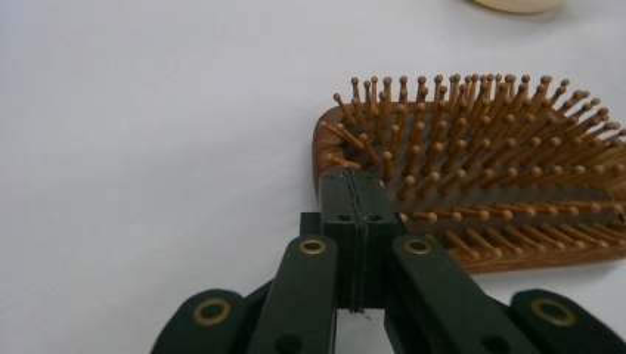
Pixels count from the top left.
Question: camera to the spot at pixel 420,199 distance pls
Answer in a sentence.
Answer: The camera sees the spot at pixel 420,199 at a depth of 11.0 centimeters.

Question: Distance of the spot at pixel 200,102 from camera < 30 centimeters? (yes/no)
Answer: yes

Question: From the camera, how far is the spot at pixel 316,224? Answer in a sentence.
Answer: In this image, the depth of the spot at pixel 316,224 is roughly 8.7 centimeters.

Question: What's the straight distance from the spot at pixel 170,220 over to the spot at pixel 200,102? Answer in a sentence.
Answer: The 3D distance between the spot at pixel 170,220 and the spot at pixel 200,102 comes to 6.8 centimeters.

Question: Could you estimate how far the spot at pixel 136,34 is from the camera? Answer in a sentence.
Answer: The spot at pixel 136,34 appears at a camera distance of 19.7 centimeters.

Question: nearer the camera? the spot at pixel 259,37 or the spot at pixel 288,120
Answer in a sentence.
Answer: Weighing the spot at pixel 259,37 against the spot at pixel 288,120 for camera distance, the nearer is the spot at pixel 288,120.

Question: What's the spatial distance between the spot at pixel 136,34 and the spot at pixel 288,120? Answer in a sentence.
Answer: The spot at pixel 288,120 lies at a distance from the spot at pixel 136,34 of about 11.8 centimeters.

